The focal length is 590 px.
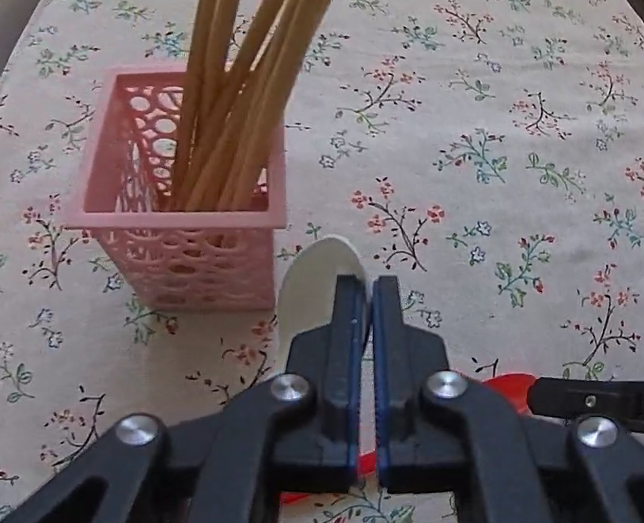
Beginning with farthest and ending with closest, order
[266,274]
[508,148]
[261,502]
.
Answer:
[508,148], [266,274], [261,502]

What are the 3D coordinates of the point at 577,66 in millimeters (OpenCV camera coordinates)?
(214, -156, 342)

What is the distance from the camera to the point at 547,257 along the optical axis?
265mm

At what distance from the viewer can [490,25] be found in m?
0.357

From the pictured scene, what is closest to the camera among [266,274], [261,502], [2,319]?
[261,502]

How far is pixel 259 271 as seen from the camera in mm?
198

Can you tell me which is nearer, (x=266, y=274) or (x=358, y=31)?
(x=266, y=274)

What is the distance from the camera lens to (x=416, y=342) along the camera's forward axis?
0.087 m

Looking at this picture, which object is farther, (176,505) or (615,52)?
(615,52)

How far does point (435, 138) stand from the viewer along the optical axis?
29.8 cm

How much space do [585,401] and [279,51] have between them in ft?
0.554

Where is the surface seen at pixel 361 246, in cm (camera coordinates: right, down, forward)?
(2.1, -0.8, 26.3)

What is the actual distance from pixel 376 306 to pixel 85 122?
0.271m

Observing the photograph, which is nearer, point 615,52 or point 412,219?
point 412,219

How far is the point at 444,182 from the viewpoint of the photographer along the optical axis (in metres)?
0.283

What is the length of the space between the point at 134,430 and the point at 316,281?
87 mm

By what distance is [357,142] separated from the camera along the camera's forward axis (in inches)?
11.53

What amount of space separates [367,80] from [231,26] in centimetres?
18.5

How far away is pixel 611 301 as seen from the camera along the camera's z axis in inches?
9.97

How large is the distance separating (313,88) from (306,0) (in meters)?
0.183

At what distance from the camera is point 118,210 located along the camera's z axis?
0.616 ft

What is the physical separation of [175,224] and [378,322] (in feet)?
0.276

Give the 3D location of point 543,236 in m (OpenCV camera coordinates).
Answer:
(0.131, -0.012, 0.271)
